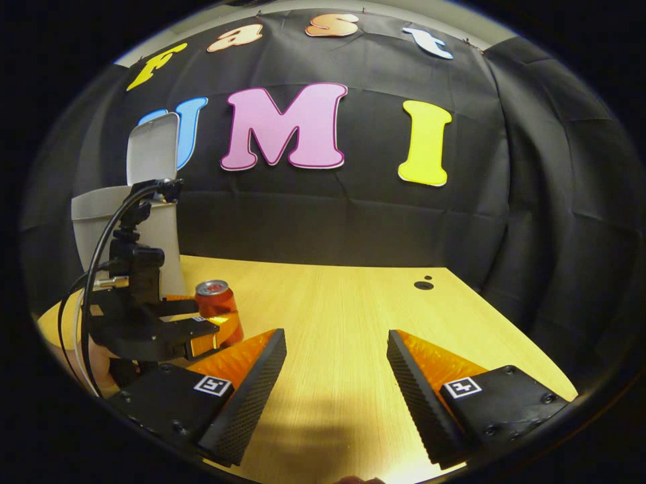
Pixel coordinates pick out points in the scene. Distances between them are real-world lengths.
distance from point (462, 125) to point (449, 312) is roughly 0.629 m
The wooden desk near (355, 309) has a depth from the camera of 0.408 m.
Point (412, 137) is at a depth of 0.495 m.
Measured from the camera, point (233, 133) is 0.496 m away.
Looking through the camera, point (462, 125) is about 0.477 m away.
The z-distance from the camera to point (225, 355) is 0.100 m.
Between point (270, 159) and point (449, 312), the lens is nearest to point (449, 312).
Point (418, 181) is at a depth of 0.538 m.
